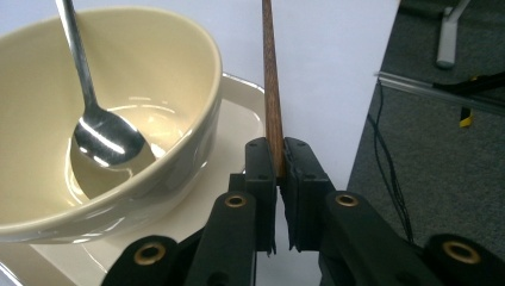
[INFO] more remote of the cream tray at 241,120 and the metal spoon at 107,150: The cream tray
